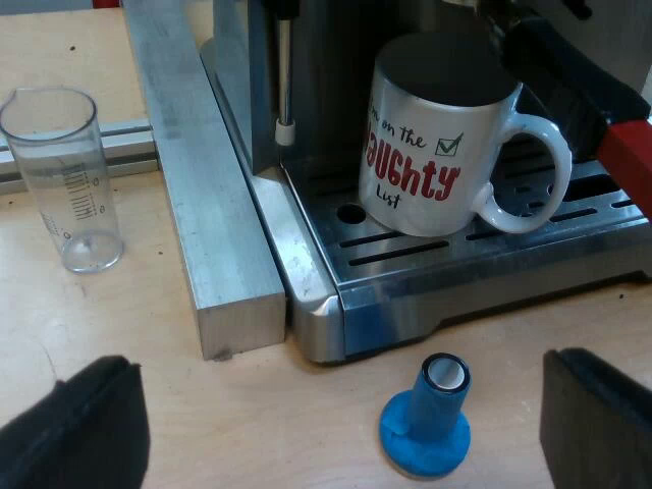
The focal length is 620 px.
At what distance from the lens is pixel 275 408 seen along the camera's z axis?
36.0 cm

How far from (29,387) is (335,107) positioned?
249mm

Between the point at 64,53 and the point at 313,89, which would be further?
the point at 64,53

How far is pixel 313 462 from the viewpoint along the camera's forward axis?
0.340 meters

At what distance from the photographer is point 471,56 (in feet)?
1.167

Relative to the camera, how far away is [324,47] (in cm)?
36.2

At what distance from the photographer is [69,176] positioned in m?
0.356

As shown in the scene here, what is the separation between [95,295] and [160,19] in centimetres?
27.7

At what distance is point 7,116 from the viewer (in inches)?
13.83

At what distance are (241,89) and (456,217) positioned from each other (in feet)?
0.532

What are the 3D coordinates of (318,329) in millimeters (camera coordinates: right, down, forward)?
(-9, 40, 352)

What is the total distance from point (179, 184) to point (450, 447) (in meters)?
0.235

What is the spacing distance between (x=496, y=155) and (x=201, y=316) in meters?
0.191

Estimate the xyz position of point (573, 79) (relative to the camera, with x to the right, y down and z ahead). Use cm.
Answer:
(9.5, -7.2, 24.9)

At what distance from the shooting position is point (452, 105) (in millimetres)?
319

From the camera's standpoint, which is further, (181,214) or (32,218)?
(32,218)

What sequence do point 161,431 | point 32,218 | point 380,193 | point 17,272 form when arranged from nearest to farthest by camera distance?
point 161,431, point 380,193, point 17,272, point 32,218

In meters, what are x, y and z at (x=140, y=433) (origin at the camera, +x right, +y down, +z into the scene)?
(-0.036, 0.033, 0.117)

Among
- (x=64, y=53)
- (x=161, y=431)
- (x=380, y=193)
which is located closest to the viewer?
(x=161, y=431)

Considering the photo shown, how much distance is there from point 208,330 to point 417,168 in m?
0.151

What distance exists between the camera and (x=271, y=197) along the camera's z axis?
15.92 inches

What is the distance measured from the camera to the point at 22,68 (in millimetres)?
573

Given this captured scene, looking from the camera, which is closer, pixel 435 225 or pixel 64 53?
pixel 435 225
